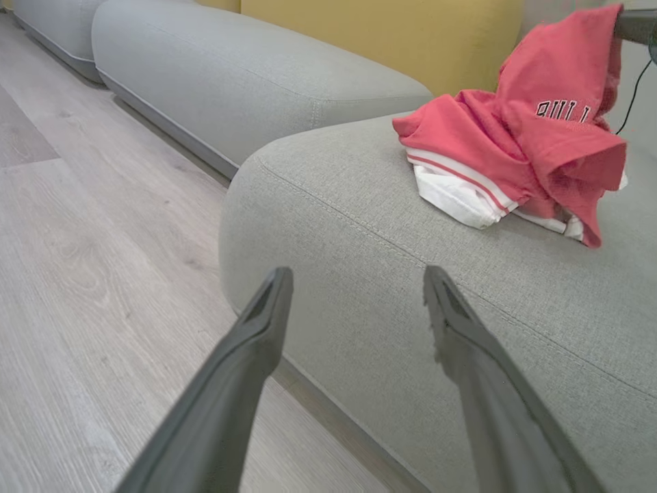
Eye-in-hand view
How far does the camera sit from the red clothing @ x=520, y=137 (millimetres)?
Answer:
282
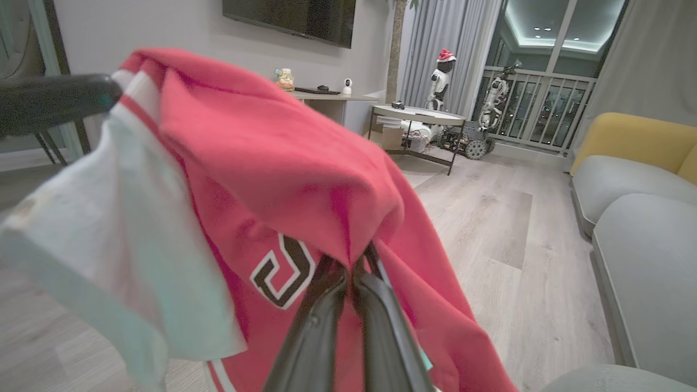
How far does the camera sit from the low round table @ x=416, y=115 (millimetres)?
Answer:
2027
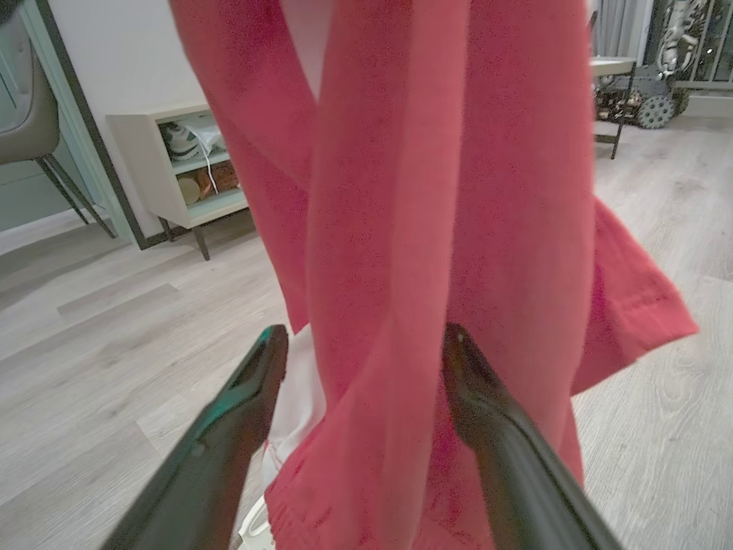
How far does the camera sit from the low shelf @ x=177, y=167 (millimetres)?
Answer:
1346
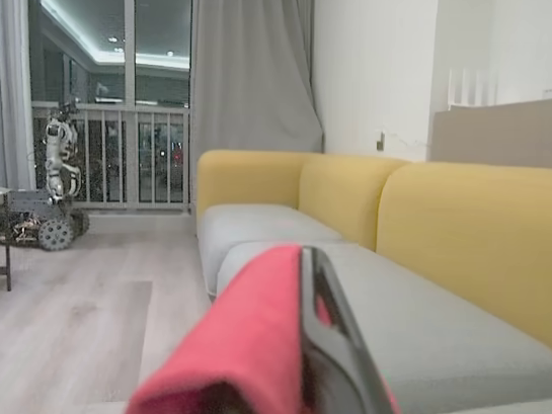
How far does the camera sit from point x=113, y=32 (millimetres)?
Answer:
3869
